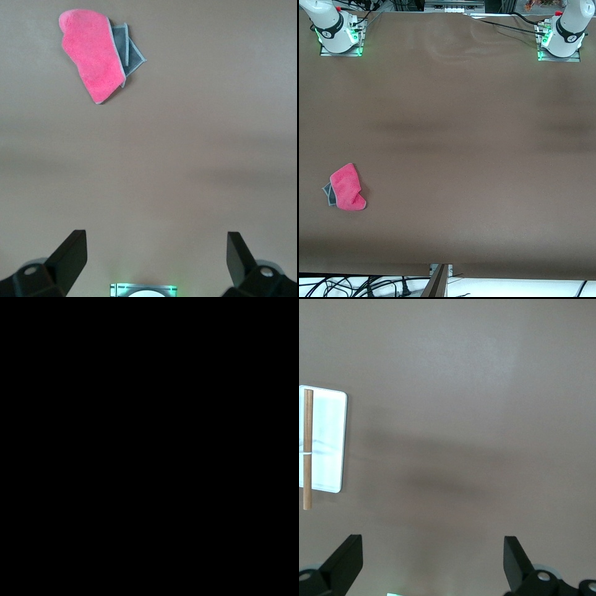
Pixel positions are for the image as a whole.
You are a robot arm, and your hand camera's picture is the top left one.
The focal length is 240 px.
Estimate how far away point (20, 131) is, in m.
0.560
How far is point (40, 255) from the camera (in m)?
0.659
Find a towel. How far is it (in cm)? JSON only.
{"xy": [94, 55], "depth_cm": 49.4}
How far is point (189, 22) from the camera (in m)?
0.506
